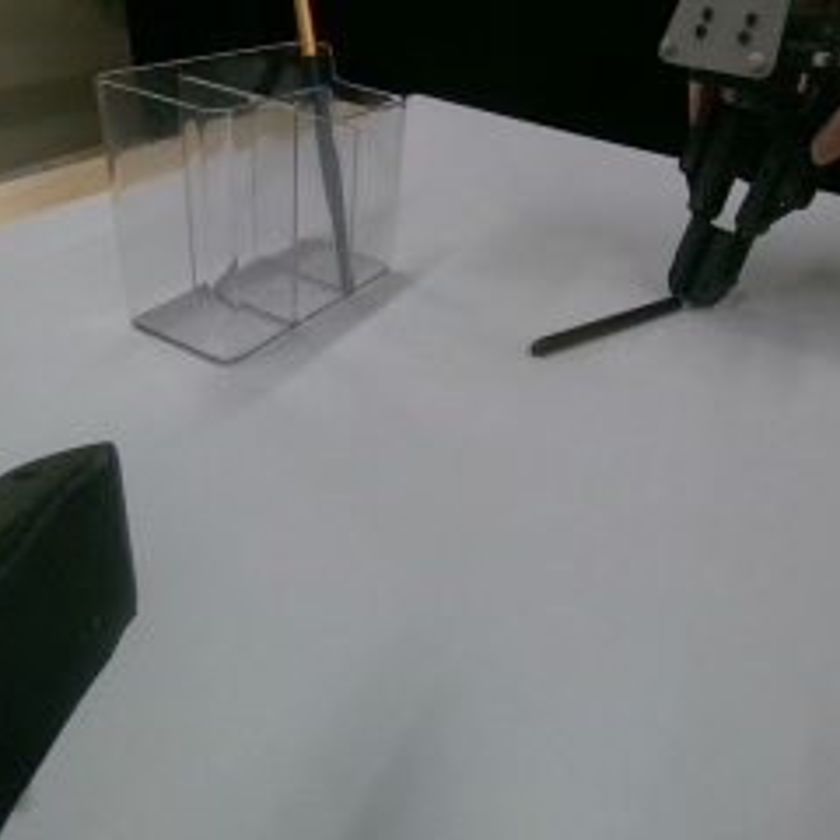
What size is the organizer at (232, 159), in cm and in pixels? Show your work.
True span ~ 12.7 cm
Edges: (243, 50), (282, 334)
Span in the image = sqrt((282 - 243)**2 + (334 - 50)**2) = 287 px
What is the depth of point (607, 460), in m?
0.28
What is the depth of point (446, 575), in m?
0.23
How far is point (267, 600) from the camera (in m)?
0.21
